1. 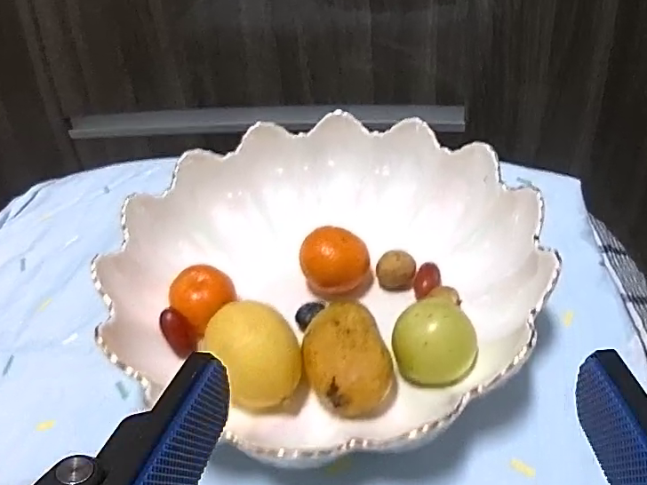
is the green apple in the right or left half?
right
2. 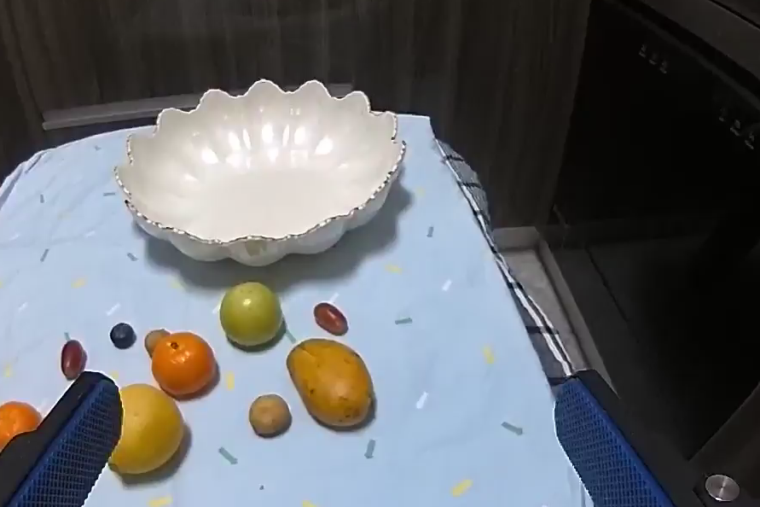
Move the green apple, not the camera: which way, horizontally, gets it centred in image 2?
right
